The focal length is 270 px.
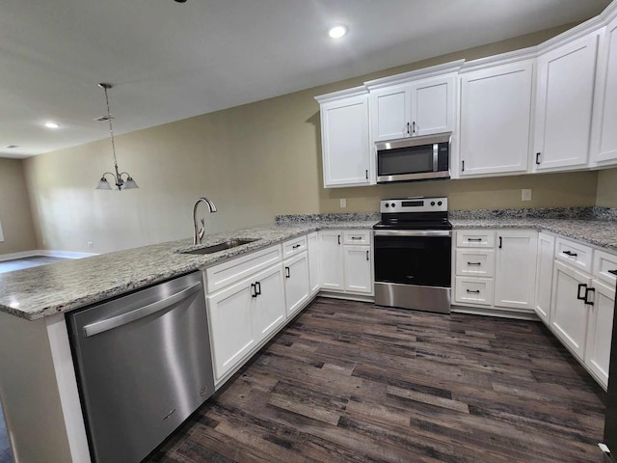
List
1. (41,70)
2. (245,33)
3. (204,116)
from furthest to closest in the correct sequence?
(204,116), (41,70), (245,33)

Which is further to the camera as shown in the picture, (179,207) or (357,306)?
(179,207)

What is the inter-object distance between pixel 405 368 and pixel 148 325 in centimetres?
167

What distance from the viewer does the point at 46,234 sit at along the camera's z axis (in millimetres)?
7141

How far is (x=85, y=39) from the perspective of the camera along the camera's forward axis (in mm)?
2307

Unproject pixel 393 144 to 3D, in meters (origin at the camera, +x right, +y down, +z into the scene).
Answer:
(0.91, -0.93, 2.88)

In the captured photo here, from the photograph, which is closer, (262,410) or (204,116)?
(262,410)

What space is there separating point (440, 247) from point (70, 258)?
8267 millimetres

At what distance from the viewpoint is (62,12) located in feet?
6.47

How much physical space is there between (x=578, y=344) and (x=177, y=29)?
12.3 ft

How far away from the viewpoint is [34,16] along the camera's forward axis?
2.01m

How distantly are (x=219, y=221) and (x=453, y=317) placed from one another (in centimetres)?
362

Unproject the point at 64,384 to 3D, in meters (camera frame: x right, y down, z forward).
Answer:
(-0.91, 0.57, 1.01)

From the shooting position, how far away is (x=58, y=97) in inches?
137

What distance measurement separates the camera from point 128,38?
233 cm

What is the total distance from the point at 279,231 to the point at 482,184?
223 cm

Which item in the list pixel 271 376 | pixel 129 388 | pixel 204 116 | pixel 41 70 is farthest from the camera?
pixel 204 116

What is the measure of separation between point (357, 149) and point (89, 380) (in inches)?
115

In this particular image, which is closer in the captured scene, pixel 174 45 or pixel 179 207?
pixel 174 45

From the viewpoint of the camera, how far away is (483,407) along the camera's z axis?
1557 millimetres

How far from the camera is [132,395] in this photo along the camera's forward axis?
1216 millimetres

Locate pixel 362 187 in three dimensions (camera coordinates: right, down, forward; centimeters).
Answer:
(69, -55, 341)

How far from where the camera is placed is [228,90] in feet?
11.4
